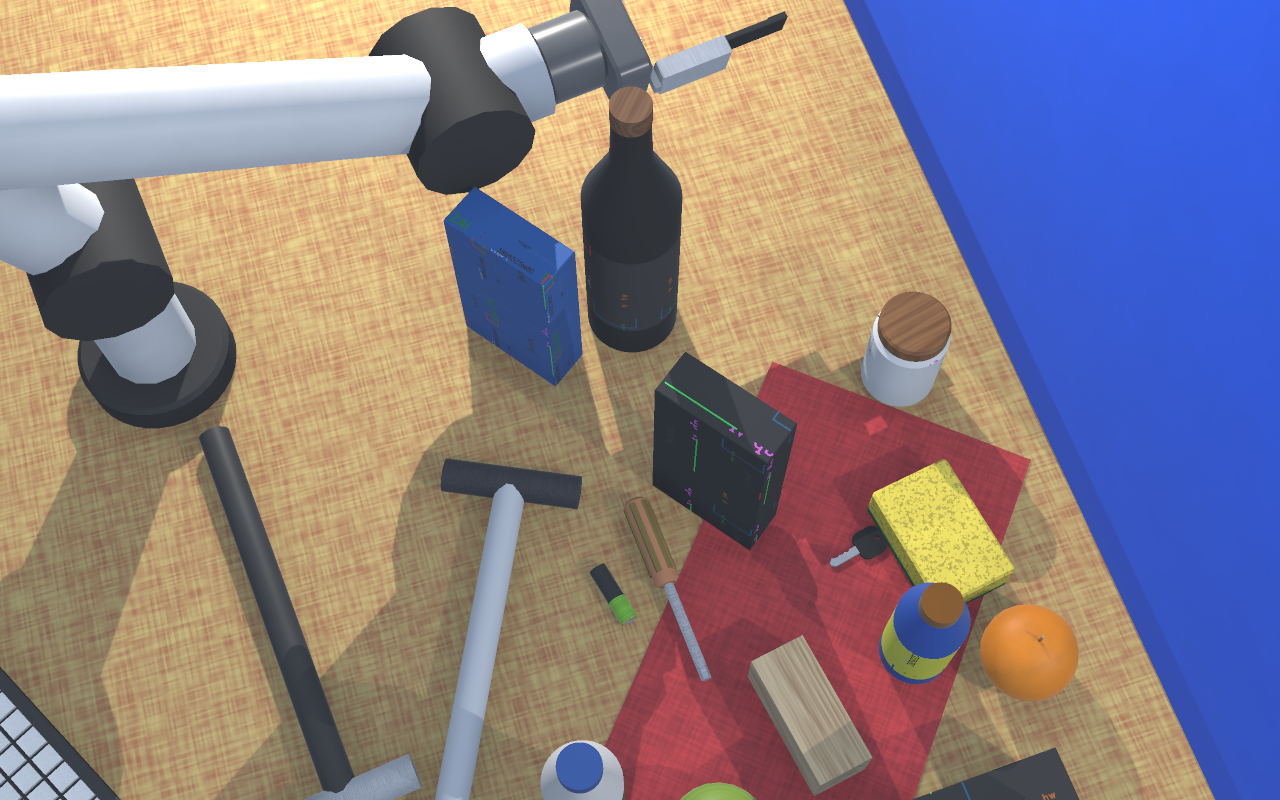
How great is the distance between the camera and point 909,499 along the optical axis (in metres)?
1.200

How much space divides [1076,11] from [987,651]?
60.5cm

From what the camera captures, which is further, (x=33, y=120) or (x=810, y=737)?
(x=810, y=737)

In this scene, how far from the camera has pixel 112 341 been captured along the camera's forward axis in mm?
1173

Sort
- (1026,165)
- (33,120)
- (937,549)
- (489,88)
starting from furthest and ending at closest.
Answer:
(1026,165)
(937,549)
(489,88)
(33,120)

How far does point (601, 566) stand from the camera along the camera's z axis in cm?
120.0

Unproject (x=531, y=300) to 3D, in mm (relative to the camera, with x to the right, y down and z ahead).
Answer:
(-82, -75, 1159)

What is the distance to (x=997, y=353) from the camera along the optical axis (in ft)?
4.243

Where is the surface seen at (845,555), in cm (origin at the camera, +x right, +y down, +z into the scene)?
(16.3, 12.3, 121.4)

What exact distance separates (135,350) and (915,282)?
64.6cm

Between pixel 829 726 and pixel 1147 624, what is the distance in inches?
24.82

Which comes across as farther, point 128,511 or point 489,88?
point 128,511

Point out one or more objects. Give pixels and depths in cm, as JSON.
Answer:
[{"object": "bottle", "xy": [924, 632], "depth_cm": 108.6}, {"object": "sponge", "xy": [940, 532], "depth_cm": 118.9}]

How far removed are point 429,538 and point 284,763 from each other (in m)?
0.204

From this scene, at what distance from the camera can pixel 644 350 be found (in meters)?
1.293

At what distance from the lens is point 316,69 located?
1063mm

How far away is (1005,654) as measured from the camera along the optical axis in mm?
1126

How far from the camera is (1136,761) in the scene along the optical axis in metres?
1.151
